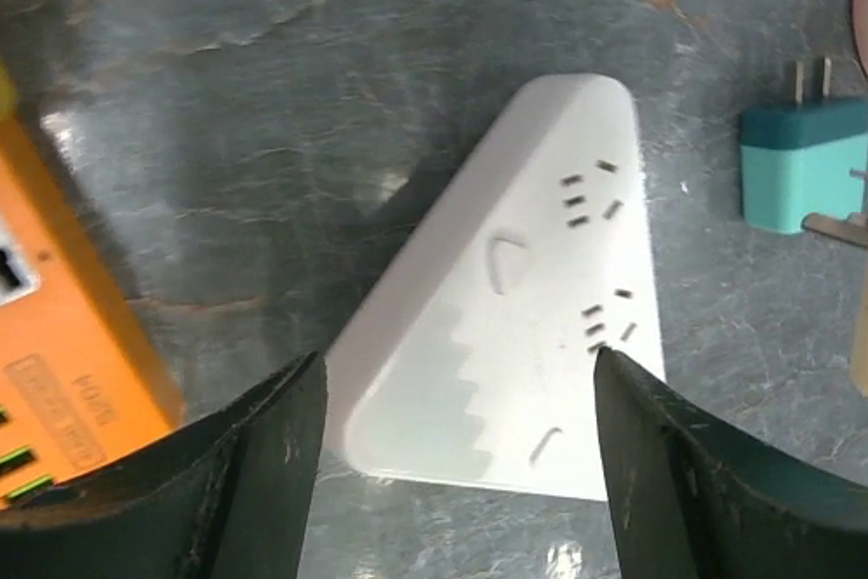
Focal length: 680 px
Query: When the white power strip @ (460, 367) is pulled away from the orange socket block @ (42, 386), which side of the white power strip @ (460, 367) goes last, right or left?
[A] right
[B] left
Result: [B]
Query: In the camera image, with column numbers increasing rightward, does the orange socket block @ (42, 386) have a larger or smaller column number than the gripper?
[A] smaller
[B] larger
Result: [A]
